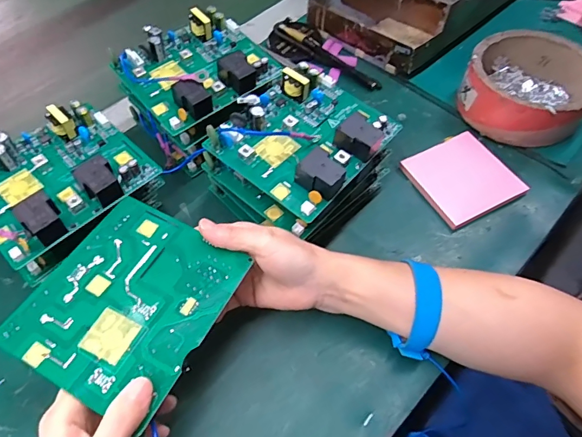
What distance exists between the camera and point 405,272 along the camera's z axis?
31.4 centimetres

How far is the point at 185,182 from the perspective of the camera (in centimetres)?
42.5

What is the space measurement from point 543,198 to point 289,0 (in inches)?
16.42

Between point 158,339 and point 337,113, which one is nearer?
point 158,339

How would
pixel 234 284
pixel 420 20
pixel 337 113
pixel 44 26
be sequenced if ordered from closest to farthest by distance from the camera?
pixel 234 284, pixel 337 113, pixel 420 20, pixel 44 26

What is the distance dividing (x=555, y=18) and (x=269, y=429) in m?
0.590

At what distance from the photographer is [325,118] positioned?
0.366 meters

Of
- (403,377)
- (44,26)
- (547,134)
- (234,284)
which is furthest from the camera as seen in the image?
(44,26)

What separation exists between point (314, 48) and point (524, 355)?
395 mm

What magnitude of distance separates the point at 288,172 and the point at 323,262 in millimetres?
79

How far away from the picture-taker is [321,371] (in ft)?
1.075

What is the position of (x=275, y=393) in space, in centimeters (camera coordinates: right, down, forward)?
(-1.2, 13.2, 31.6)

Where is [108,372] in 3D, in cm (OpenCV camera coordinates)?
(-10.9, 9.2, 24.3)

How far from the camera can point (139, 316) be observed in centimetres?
26.5

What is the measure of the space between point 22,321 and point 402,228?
313 millimetres

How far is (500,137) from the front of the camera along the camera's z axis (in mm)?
445

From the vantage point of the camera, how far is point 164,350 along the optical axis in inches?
9.98

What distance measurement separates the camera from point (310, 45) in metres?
0.519

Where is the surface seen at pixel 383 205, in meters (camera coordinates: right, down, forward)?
(0.089, -0.012, 0.414)

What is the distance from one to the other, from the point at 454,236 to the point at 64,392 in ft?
1.091

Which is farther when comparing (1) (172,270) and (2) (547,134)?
(2) (547,134)

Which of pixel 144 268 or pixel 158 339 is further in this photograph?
pixel 144 268

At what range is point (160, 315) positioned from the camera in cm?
26.7
